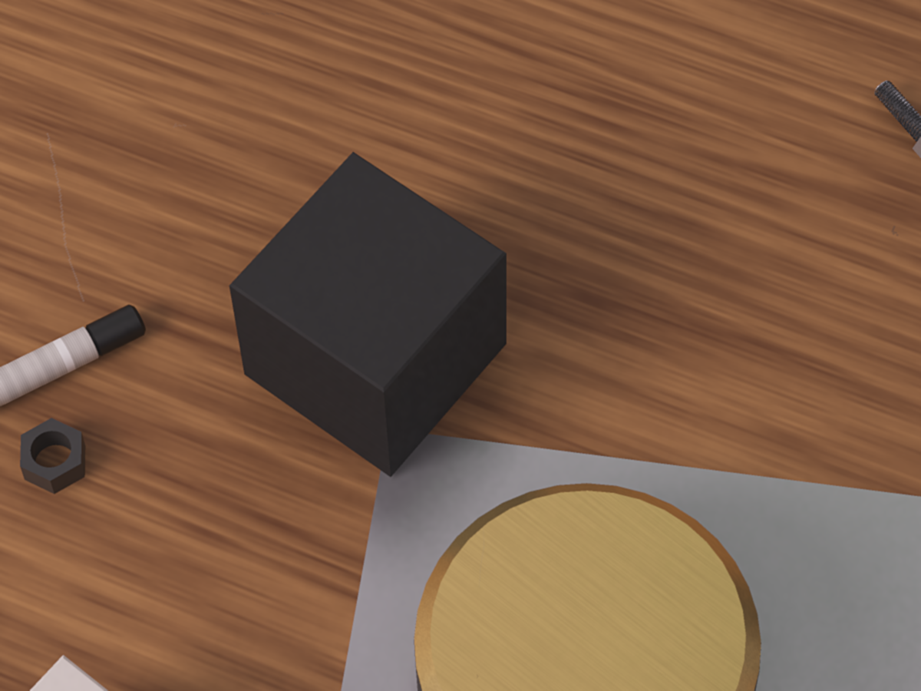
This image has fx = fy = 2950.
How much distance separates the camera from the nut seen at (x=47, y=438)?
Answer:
0.784 metres
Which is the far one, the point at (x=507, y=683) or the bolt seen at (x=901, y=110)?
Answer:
the bolt seen at (x=901, y=110)
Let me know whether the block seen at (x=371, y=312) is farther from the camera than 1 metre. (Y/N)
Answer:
N
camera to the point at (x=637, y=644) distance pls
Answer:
0.719 metres
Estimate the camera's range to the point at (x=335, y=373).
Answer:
0.748 metres
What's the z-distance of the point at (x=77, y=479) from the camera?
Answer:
0.781 metres
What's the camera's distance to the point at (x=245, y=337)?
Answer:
0.772 metres
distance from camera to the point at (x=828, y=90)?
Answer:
0.837 metres
